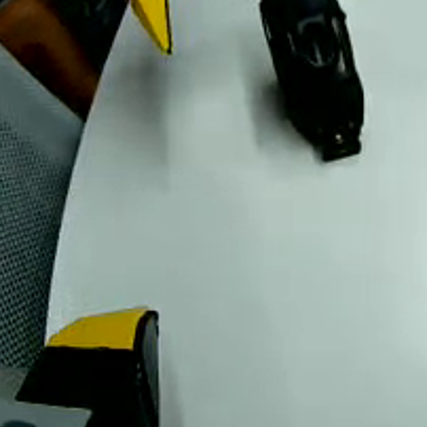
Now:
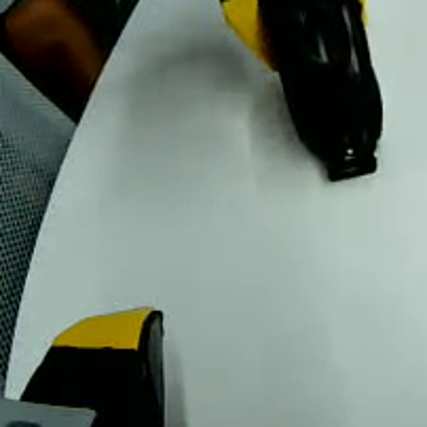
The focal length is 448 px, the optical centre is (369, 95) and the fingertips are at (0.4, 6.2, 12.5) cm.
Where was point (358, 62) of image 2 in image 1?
[344, 63]
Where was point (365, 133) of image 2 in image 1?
[350, 122]
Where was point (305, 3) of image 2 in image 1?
[302, 15]
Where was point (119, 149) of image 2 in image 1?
[128, 145]
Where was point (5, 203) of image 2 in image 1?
[23, 201]
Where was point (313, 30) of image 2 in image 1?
[310, 39]
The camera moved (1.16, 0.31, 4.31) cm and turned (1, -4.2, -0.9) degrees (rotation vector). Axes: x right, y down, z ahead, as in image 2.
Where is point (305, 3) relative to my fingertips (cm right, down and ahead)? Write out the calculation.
Match in image 1: (302, 15)
Lens distortion: small
Without the rotation = (302, 15) rotated by (-1, 4.2, 0.9) degrees = (337, 23)
Parallax in x = 337 - 305 = 32 px
Pixels from centre = 337 - 369 = -32 px
Depth = (focal length × move right - pixels from centre × move ahead) / parallax = (448 × 1.16 - (-32) × 4.31) / 32 = (519.68 - (-137.92)) / 32 = 657.6 / 32 = 20.6 cm
Right of the camera ≈ -3.0 cm
Down from the camera ≈ -4.4 cm
From the fingertips = (right, down, depth) - fingertips = (-3.0, -4.4, 20.6) - (0.4, 6.2, 12.5) = (-3.4, -10.6, 8.1) cm
Between the fingers? no
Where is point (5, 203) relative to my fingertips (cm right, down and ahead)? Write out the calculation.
Match in image 1: (23, 201)
Lens distortion: too large to triangulate
Depth ≈ 21.7 cm
Right of the camera ≈ -24.0 cm
Down from the camera ≈ 7.1 cm
From the fingertips = (right, down, depth) - fingertips = (-24.0, 7.1, 21.7) - (0.4, 6.2, 12.5) = (-24.4, 0.9, 9.2) cm
Between the fingers? no
